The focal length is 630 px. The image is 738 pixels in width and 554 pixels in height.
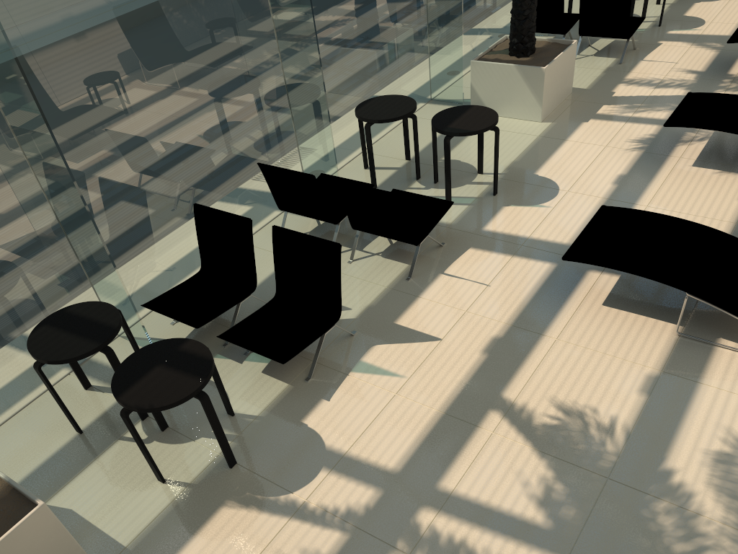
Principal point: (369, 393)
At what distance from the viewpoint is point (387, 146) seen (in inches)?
312

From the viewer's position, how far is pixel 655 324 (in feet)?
16.6

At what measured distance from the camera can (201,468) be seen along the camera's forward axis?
179 inches

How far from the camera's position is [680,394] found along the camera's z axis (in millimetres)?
4518

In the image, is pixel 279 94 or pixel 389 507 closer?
pixel 389 507

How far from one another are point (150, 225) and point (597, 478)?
433 cm

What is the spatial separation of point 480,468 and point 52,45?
424cm

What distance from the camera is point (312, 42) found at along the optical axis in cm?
594

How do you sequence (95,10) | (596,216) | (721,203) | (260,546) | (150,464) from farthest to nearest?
1. (721,203)
2. (596,216)
3. (95,10)
4. (150,464)
5. (260,546)

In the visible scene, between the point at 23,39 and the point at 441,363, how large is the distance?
3.74 m

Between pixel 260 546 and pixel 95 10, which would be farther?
pixel 95 10

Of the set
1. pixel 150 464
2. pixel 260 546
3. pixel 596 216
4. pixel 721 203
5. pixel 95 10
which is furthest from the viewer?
pixel 721 203

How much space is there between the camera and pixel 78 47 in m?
4.63

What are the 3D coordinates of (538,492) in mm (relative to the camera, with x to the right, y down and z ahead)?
(1100, 636, 4072)

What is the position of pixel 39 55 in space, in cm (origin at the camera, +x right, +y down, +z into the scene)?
(-232, -238, 443)

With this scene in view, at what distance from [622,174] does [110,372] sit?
5586 mm

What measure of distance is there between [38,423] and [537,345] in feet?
13.4

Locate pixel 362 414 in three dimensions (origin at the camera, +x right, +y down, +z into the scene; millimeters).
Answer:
(-46, 154, 4739)

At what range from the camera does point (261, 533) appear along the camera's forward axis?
4.10 metres

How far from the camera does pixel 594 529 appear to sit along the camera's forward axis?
384 centimetres

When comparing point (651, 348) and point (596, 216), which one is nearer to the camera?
point (651, 348)

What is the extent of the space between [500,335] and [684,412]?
4.91ft

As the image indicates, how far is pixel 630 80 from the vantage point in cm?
851
